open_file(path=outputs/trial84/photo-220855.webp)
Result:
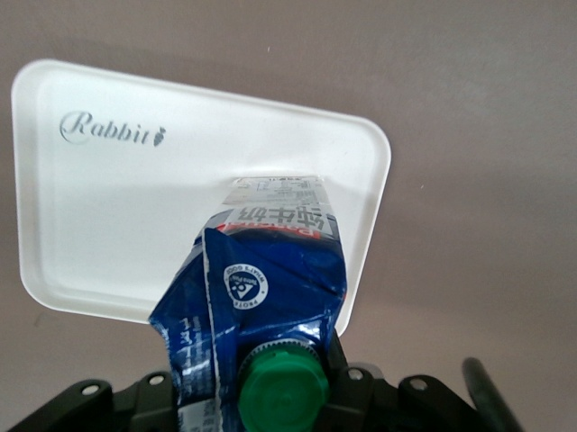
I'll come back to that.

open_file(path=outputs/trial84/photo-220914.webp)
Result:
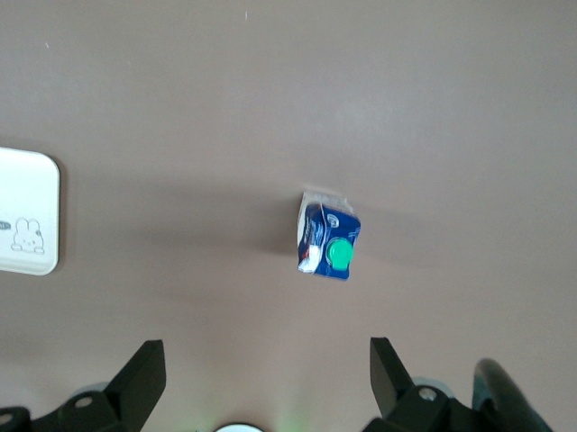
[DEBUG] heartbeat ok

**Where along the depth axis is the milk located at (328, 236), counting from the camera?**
42 cm

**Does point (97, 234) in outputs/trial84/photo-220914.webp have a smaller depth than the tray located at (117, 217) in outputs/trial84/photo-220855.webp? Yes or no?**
No

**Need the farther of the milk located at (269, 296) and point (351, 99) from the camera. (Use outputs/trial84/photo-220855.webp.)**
Point (351, 99)

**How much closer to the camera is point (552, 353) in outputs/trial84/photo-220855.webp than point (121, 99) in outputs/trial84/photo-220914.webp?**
21 cm

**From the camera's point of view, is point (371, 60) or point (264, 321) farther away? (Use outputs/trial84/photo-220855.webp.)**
Point (371, 60)

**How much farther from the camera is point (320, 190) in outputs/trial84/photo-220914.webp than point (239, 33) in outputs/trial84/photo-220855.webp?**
33 cm

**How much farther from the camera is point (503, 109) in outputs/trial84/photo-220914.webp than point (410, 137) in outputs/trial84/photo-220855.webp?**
27 cm

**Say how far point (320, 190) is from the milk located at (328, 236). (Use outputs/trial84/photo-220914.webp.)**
19 cm

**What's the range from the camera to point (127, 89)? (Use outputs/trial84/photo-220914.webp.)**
57 cm

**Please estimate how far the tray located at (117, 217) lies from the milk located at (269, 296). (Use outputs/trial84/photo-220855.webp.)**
24 cm

